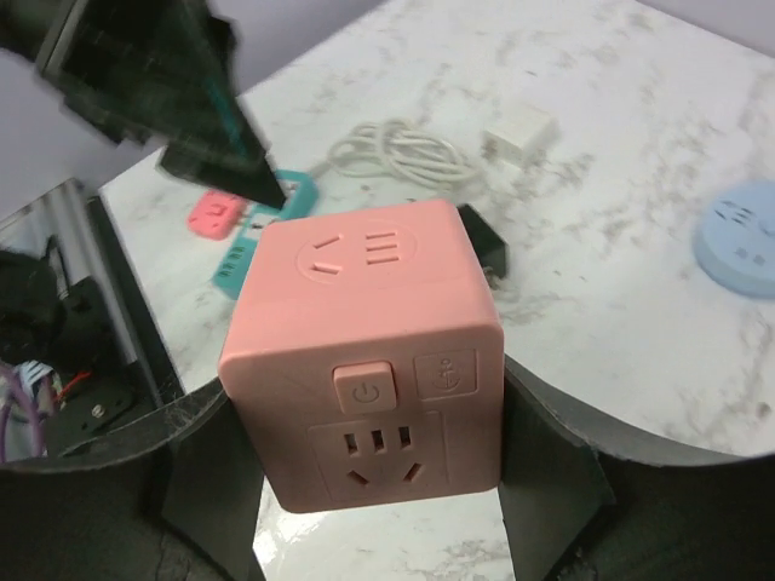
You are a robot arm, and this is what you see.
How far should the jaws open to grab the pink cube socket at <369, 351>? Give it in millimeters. 59 mm
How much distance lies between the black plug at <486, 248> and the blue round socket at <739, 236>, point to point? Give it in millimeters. 206 mm
